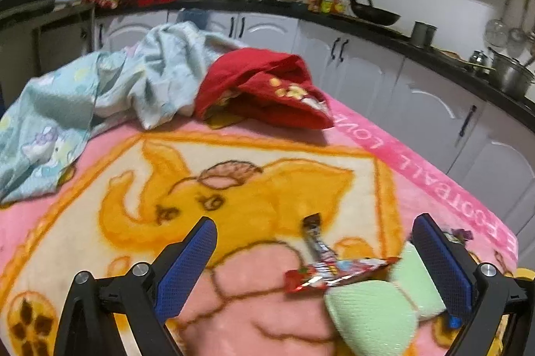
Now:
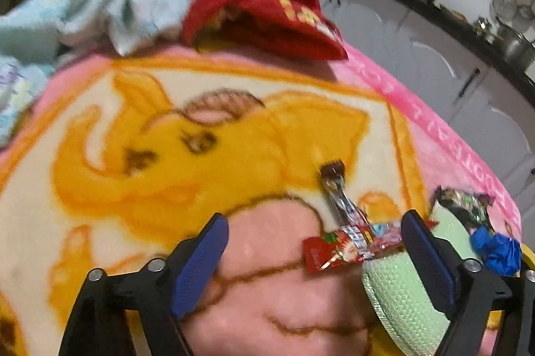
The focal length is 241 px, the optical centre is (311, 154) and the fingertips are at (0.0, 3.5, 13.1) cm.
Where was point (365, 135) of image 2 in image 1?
[348, 191]
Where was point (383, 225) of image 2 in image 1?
[348, 261]
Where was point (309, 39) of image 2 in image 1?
[299, 111]
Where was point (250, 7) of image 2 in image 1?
[247, 88]
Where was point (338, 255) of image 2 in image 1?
[307, 282]
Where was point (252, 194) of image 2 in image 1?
[249, 240]
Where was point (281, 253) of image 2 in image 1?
[268, 281]
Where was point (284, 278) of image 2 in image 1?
[269, 299]
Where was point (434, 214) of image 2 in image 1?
[402, 252]
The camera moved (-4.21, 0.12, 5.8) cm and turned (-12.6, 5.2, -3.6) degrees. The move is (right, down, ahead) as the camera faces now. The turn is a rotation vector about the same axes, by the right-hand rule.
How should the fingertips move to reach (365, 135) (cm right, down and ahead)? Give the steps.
Same point in image 1: (348, 191)
Lens distortion: small
With the camera's turn undone = (348, 191) rotated by (12.6, -5.2, 3.6) degrees = (325, 139)
Disparity in x = 325 - 365 = -40 px
Pixels from centre = 325 - 311 = 14 px
Depth = (focal length × move right - pixels from centre × move ahead) / disparity = (241 × (-4.21) - 14 × 5.8) / (-40) = (-1014.61 - 81.2) / (-40) = -1095.81 / (-40) = 27.4 cm
Right of the camera ≈ 6.3 cm
Down from the camera ≈ -2.2 cm
From the fingertips = (right, down, depth) - fingertips = (6.3, -2.2, 27.4) - (0.0, 3.5, 13.1) = (6.3, -5.7, 14.3) cm
Between the fingers? no
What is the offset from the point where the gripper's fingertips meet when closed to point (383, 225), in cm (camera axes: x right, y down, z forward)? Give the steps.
Same point in image 1: (348, 261)
Lens distortion: small
With the camera's turn undone = (348, 261) rotated by (12.6, -5.2, 3.6) degrees = (319, 203)
Disparity in x = 319 - 383 = -64 px
Pixels from centre = 319 - 311 = 8 px
Depth = (focal length × move right - pixels from centre × move ahead) / disparity = (241 × (-4.21) - 8 × 5.8) / (-64) = (-1014.61 - 46.4) / (-64) = -1061.01 / (-64) = 16.6 cm
Right of the camera ≈ 5.3 cm
Down from the camera ≈ 5.2 cm
From the fingertips = (right, down, depth) - fingertips = (5.3, 5.2, 16.6) - (0.0, 3.5, 13.1) = (5.3, 1.7, 3.5) cm
Between the fingers? no
